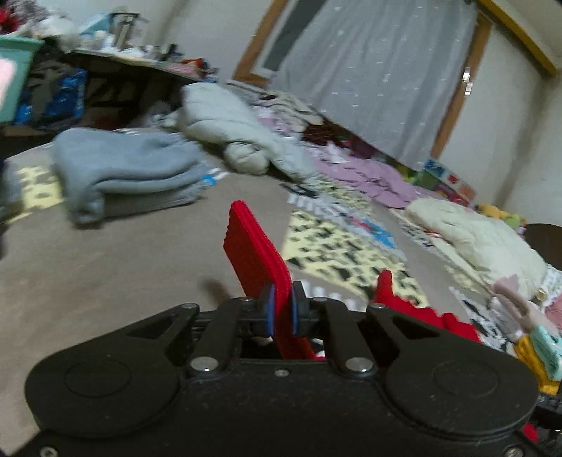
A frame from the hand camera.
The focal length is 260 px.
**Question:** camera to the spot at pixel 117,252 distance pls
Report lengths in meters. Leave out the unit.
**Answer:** 0.222

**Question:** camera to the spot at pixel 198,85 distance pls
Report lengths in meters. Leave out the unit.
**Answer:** 0.684

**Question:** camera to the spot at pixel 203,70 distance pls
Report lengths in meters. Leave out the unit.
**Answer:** 1.468

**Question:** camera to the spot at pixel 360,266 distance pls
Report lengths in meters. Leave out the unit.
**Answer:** 0.454

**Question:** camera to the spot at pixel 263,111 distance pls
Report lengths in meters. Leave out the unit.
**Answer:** 1.265

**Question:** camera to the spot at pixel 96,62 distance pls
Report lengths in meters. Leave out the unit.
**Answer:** 0.753

